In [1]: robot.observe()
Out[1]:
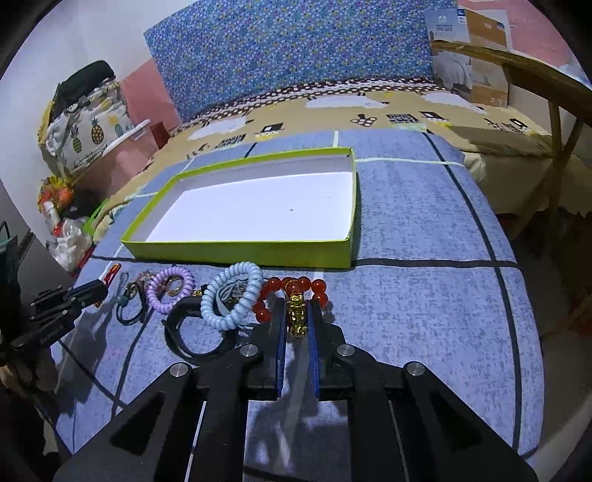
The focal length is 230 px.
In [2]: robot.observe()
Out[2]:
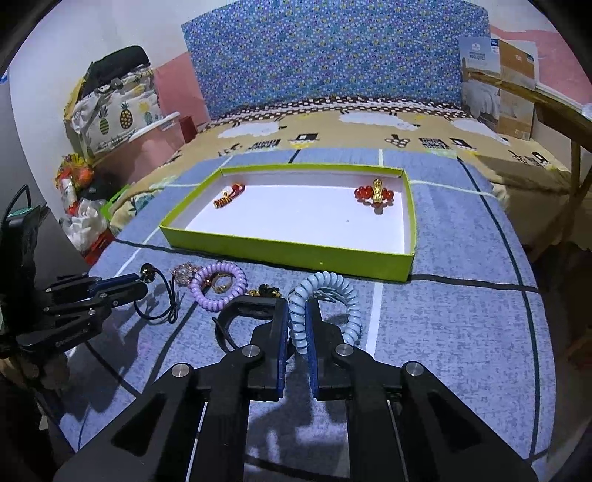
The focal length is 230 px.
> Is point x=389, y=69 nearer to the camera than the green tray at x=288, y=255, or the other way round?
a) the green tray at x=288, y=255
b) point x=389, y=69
a) the green tray at x=288, y=255
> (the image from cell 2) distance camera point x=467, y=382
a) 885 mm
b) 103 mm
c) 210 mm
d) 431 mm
b) 103 mm
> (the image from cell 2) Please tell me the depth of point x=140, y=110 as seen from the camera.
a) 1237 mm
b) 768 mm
b) 768 mm
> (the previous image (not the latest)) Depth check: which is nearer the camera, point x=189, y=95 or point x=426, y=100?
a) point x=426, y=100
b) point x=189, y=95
a) point x=426, y=100
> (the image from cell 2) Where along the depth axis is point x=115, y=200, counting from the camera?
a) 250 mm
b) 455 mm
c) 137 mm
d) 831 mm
d) 831 mm
